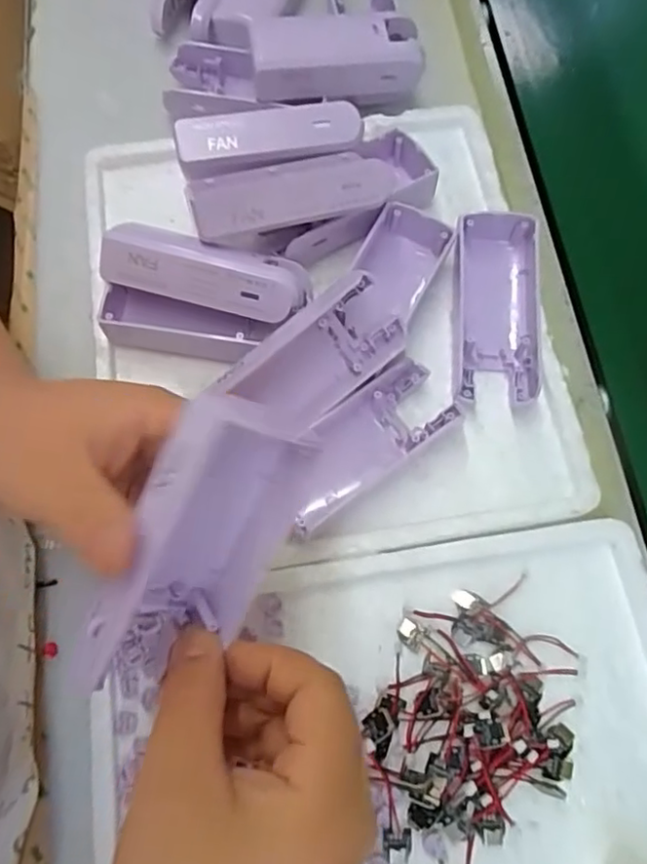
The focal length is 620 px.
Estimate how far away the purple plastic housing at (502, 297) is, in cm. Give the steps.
Endpoints: (512, 213), (512, 404)
Real size ≈ 10.7 cm
Size in pixels = 404 - 213 = 191 px
Depth = focal length * real size / size in pixels = 620 * 10.7 / 191 = 34.7 cm
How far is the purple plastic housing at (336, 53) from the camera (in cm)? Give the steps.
Endpoints: (251, 58), (424, 58)
Real size ≈ 11.1 cm
Size in pixels = 424 - 251 = 173 px
Depth = focal length * real size / size in pixels = 620 * 11.1 / 173 = 39.8 cm
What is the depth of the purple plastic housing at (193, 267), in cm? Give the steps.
Endpoints: (101, 248), (310, 298)
Real size ≈ 11.5 cm
Size in pixels = sqrt((310 - 101)^2 + (298 - 248)^2) = 215 px
Depth = focal length * real size / size in pixels = 620 * 11.5 / 215 = 33.2 cm
